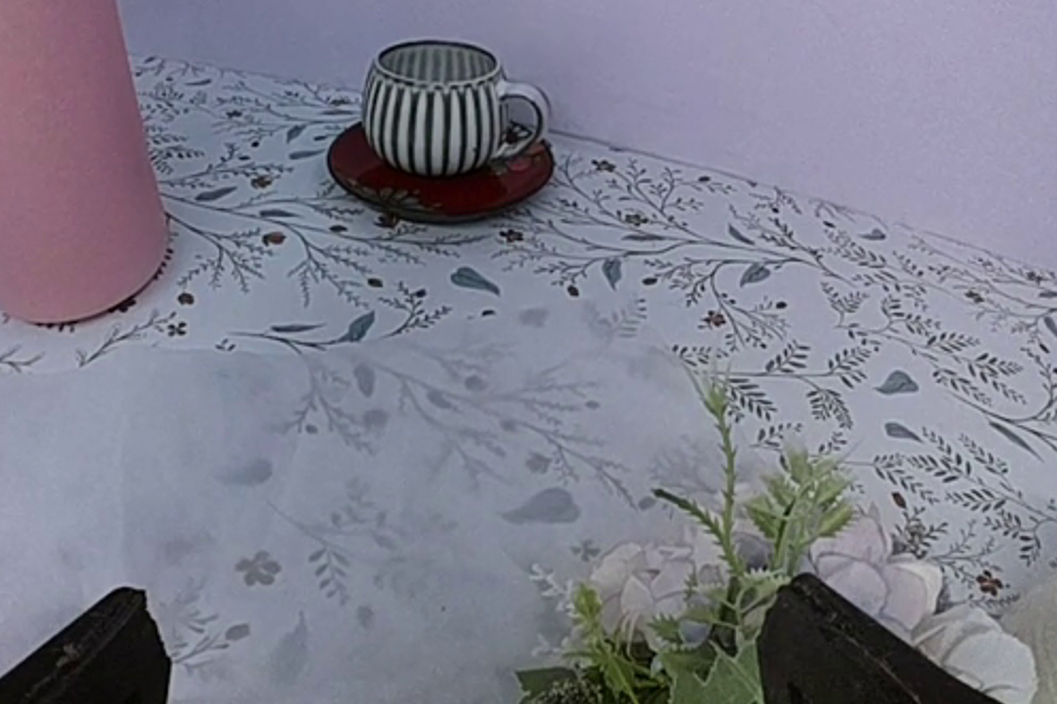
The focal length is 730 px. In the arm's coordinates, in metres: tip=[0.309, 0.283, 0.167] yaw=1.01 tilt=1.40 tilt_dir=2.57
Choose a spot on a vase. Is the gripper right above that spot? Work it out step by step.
Vase: at (18, 15)
Where the gripper would land: below the picture
Gap right in the picture ≈ -0.195 m
Gap up in the picture ≈ 0.244 m
Picture right, in the arm's axes = (cos(yaw), sin(yaw)) = (cos(1.01), sin(1.01)) = (0.532, 0.847)
Picture up, in the arm's axes = (-sin(yaw), cos(yaw)) = (-0.847, 0.532)
Move = gap right · picture right + gap up · picture up = -0.195 · (0.532, 0.847) + 0.244 · (-0.847, 0.532) = (-0.310, -0.035) m
Target = tip + move = (0.309, 0.283) + (-0.310, -0.035) = (-0.001, 0.248) m
Distance to move = √((-0.310)² + (-0.035)²) = 0.312 m
Lined up (within 0.02 m)? 0.312 ≥ 0.02, so no
